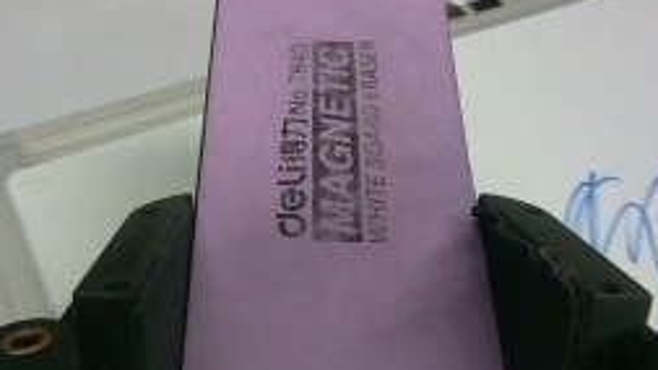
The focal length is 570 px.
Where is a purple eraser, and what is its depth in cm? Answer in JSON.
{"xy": [344, 342], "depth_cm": 8.4}
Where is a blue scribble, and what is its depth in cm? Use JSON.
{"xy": [635, 222], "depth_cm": 21.2}
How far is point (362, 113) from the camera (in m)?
0.10
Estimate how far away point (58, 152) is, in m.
0.20
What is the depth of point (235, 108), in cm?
9.9
